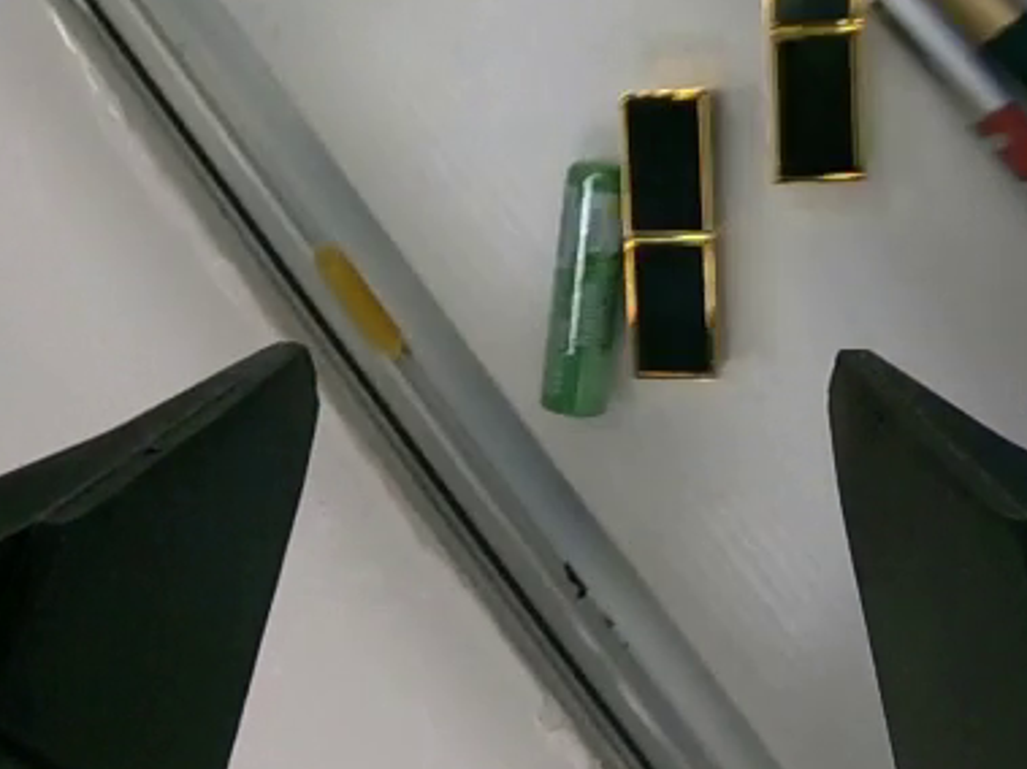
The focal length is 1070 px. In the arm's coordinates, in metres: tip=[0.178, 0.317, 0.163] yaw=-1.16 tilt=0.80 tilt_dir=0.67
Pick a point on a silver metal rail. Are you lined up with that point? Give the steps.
Silver metal rail: at (207, 85)
Going straight down, the gripper lands at: (717, 257)
Error right in the picture ~ -0.158 m
Error up in the picture ~ 0.045 m
Picture right, in the arm's axes = (cos(yaw), sin(yaw)) = (cos(-1.16), sin(-1.16)) = (0.399, -0.917)
Picture up, in the arm's axes = (-sin(yaw), cos(yaw)) = (0.917, 0.399)
Move = error right * picture right + error up * picture up = -0.158 * (0.399, -0.917) + 0.045 * (0.917, 0.399) = (-0.022, 0.163) m
Target = tip + move = (0.178, 0.317) + (-0.022, 0.163) = (0.156, 0.480) m
Distance to move = sqrt((-0.022)**2 + 0.163**2) = 0.164 m
Lined up (within 0.02 m)? 0.164 >= 0.02, so no
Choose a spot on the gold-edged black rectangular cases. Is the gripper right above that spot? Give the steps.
Gold-edged black rectangular cases: at (667, 234)
Going straight down, the gripper lands at: (717, 257)
Error right in the picture ~ -0.013 m
Error up in the picture ~ 0.006 m
Picture right, in the arm's axes = (cos(yaw), sin(yaw)) = (cos(-1.16), sin(-1.16)) = (0.399, -0.917)
Picture up, in the arm's axes = (-sin(yaw), cos(yaw)) = (0.917, 0.399)
Move = error right * picture right + error up * picture up = -0.013 * (0.399, -0.917) + 0.006 * (0.917, 0.399) = (0.000, 0.014) m
Target = tip + move = (0.178, 0.317) + (0.000, 0.014) = (0.178, 0.331) m
Distance to move = sqrt(0.000**2 + 0.014**2) = 0.014 m
Lined up (within 0.02 m)? 0.014 < 0.02, so yes
